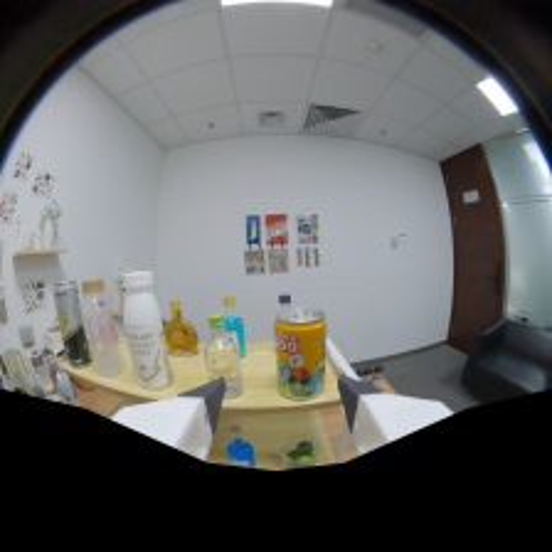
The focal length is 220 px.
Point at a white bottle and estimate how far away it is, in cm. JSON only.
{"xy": [146, 331], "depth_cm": 21.1}
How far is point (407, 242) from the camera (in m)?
2.049
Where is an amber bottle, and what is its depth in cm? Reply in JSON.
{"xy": [181, 328], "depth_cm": 32.3}
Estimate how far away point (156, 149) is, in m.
1.701
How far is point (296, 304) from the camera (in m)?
2.048
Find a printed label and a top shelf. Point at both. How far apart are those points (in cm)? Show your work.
Printed label: at (299, 356), depth: about 20.2 cm
Top shelf: at (252, 385), depth: about 24.4 cm
Offset across the image: about 7.8 cm
Depth offset = 24.4 - 20.2 = 4.2 cm
Straight-line distance = sqrt(offset across the image^2 + depth offset^2) = sqrt(7.8^2 + 4.2^2) = 8.9 cm
